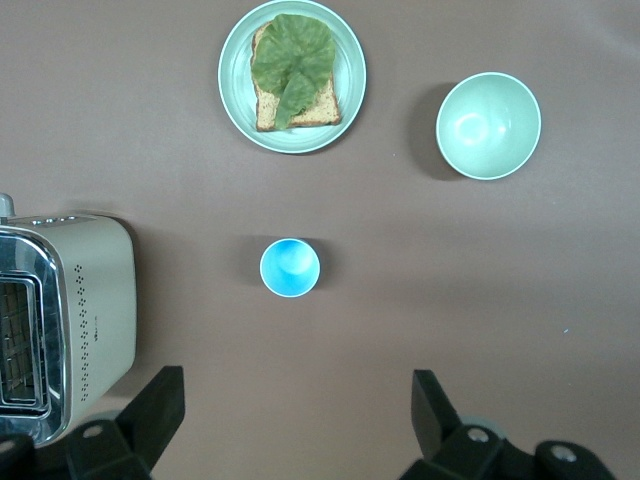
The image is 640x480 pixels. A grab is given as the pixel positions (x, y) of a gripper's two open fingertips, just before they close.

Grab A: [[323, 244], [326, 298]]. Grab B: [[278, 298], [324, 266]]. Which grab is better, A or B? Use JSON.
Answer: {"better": "B", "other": "slips"}

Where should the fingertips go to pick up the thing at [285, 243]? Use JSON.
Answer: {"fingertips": [[260, 253], [321, 280]]}

